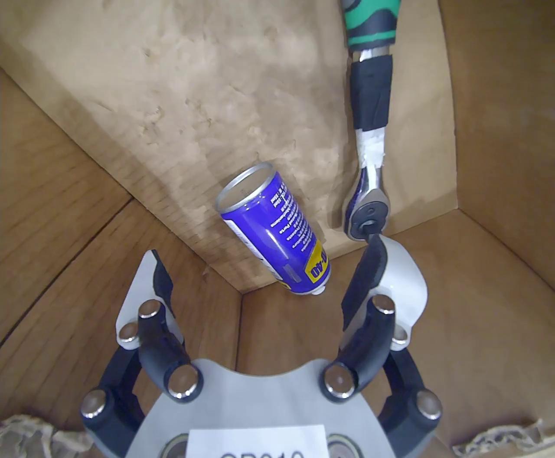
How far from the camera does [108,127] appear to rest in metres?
0.127

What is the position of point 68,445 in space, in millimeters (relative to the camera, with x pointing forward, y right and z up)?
(76, -82, -88)

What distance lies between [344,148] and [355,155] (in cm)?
1.0

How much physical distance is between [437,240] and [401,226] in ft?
0.094

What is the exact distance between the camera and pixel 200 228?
0.583ft

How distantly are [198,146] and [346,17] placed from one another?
0.349ft

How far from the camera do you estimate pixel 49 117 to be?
0.395 feet

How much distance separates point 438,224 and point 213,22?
20.5 centimetres

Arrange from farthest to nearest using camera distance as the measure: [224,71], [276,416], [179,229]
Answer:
[179,229] → [224,71] → [276,416]

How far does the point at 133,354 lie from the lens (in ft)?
0.253

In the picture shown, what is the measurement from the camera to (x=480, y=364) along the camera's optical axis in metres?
0.098

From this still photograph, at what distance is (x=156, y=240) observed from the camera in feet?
0.528

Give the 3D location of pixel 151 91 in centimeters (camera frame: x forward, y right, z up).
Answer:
(11.6, -6.7, 8.0)

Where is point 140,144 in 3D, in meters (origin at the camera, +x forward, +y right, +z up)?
(0.134, -0.083, 0.056)

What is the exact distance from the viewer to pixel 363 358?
0.064 metres

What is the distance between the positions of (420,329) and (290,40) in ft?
0.598

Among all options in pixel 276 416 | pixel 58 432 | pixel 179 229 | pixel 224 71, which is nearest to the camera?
pixel 276 416

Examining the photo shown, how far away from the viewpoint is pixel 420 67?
0.352ft

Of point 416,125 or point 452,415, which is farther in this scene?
point 416,125

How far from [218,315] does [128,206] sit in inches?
4.60

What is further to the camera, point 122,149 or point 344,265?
point 344,265

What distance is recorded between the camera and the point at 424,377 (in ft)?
0.360

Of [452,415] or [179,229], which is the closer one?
[452,415]
